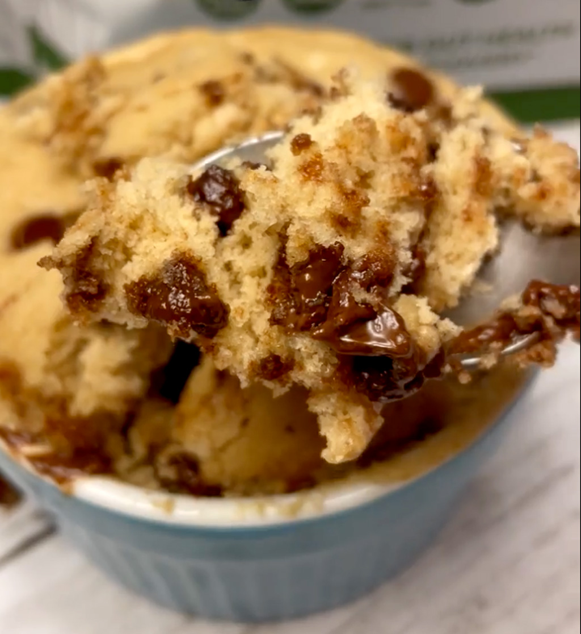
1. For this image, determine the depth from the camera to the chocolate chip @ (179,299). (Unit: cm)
14.6cm
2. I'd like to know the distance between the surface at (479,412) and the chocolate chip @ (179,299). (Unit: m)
0.051m
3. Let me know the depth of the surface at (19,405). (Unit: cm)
17.5cm
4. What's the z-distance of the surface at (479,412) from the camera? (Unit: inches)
6.8in
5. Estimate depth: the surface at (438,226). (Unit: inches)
6.5in
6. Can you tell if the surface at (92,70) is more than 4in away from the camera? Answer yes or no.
Yes
